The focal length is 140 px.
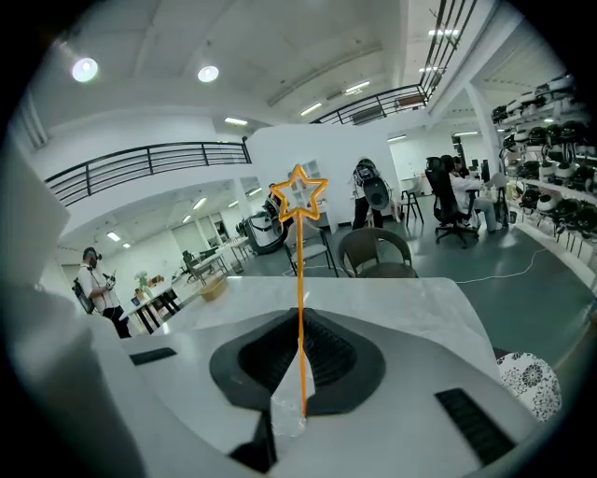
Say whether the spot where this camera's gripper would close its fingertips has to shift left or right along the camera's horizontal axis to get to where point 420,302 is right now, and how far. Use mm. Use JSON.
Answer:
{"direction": "right", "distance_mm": 305}

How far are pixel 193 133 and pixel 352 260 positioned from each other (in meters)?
5.321

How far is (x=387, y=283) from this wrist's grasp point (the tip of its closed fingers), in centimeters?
39.6

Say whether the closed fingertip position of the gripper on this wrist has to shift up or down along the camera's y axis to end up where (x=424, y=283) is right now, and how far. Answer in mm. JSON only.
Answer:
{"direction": "down", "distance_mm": 69}

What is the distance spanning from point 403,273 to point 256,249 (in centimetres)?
343.1

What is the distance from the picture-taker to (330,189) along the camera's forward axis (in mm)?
3408

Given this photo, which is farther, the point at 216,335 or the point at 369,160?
the point at 369,160

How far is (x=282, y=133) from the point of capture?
11.057 feet

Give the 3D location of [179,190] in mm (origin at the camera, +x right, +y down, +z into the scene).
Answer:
(-3022, -1234, 2741)

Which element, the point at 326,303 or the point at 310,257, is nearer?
the point at 326,303

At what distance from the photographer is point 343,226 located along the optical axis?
3658 millimetres

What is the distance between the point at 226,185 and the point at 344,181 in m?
3.590

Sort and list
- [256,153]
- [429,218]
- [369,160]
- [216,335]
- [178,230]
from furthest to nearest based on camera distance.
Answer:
[178,230], [256,153], [369,160], [429,218], [216,335]

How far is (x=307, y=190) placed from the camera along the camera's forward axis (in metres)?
3.693

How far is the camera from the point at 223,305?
1.868 ft

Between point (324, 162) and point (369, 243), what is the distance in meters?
2.887

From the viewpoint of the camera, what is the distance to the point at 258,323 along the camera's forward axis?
0.412 m

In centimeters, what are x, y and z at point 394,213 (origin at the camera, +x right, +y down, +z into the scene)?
(205.1, -60.4, 276.0)

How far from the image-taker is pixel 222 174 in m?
3.475

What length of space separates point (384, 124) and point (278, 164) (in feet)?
11.779

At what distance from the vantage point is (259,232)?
3605 millimetres

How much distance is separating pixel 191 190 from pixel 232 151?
1964mm

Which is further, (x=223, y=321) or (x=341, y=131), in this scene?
(x=341, y=131)

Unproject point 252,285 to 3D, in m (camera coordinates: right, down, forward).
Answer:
(-0.253, 0.230, 0.685)

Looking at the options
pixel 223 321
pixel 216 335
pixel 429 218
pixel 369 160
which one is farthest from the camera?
pixel 369 160

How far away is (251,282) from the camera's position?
719mm

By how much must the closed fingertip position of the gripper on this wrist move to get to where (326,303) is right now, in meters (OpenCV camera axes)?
(0.082, 0.141, 0.299)
